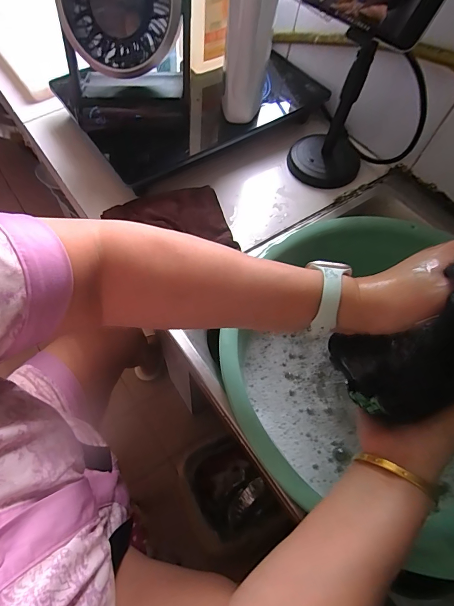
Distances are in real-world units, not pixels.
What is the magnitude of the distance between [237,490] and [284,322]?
29.25 inches

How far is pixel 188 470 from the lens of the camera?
0.818 m

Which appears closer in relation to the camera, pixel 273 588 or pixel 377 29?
pixel 273 588

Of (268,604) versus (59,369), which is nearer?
(268,604)

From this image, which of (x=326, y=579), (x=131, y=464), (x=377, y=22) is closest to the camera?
(x=326, y=579)

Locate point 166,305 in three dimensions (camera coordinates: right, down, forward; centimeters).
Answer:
(-5.4, 0.4, 29.2)

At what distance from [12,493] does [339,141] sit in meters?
0.620

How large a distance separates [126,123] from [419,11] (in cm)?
35.9

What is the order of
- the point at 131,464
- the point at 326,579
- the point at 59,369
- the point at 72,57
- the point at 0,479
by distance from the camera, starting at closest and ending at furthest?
the point at 0,479, the point at 326,579, the point at 72,57, the point at 59,369, the point at 131,464

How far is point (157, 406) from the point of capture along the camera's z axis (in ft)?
3.739

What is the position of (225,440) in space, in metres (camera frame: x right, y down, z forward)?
(-0.009, 0.353, 0.850)

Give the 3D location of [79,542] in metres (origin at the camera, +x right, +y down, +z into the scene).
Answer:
(-0.112, 0.183, 0.235)

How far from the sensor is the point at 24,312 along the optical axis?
21.2 cm

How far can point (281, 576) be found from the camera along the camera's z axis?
0.797ft

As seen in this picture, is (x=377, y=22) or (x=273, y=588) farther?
(x=377, y=22)

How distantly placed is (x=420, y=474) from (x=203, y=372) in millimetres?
216

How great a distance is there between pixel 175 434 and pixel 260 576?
865 mm

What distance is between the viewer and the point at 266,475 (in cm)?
33.6

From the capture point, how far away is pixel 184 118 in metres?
0.532

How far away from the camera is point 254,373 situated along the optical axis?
1.576ft

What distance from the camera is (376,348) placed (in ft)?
0.994

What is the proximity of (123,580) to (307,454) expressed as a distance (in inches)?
10.34

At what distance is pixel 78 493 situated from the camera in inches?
10.51
